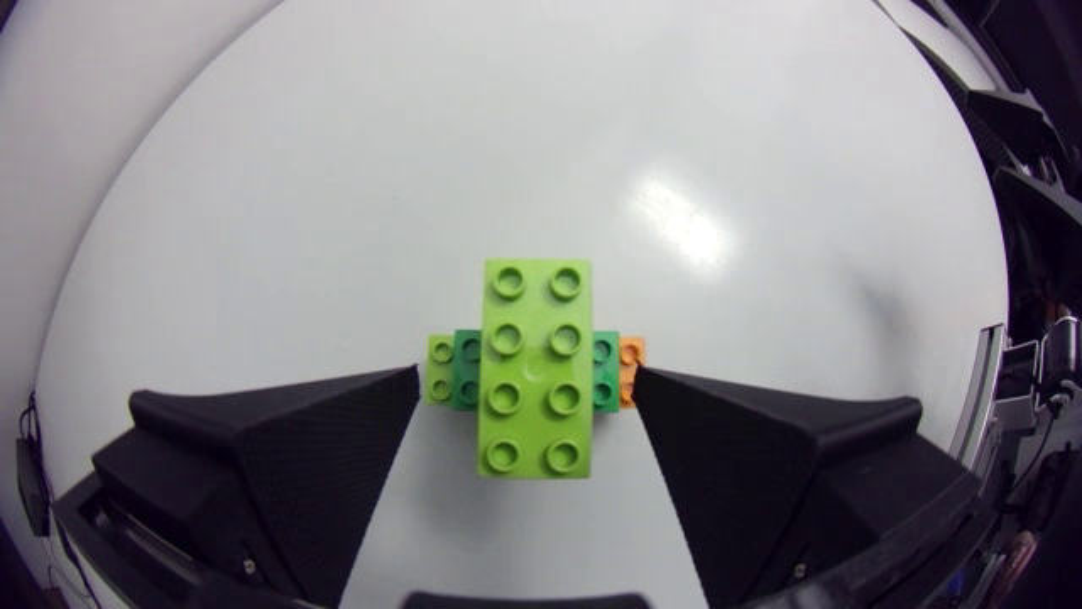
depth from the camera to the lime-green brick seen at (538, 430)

9.6 cm

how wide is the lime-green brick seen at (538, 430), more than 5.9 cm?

no

